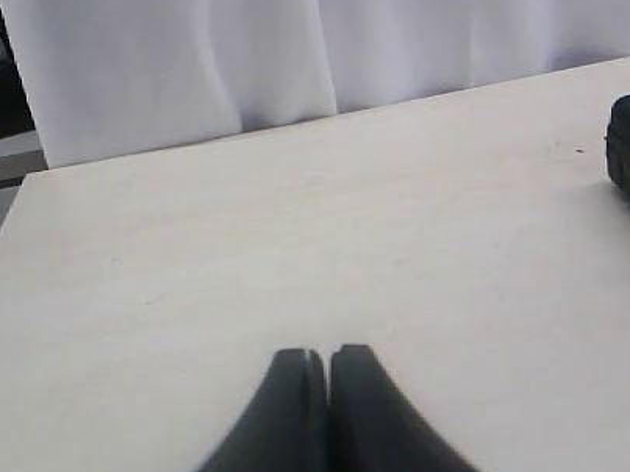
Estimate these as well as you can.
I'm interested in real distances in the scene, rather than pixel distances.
> Distance between the spot at (225,107) and the spot at (114,252) please
A rough figure will do.
Roughly 8in.
> If I drew a straight line from the spot at (504,86) to the spot at (175,446), how long would it be? A rough figure will do.
Roughly 18in.
> From where this photo was taken, how far away is the spot at (57,158)? A rough figure will do.
Roughly 28in.
> Who's closer to the camera, the spot at (63,153) or the spot at (175,446)?
The spot at (175,446).
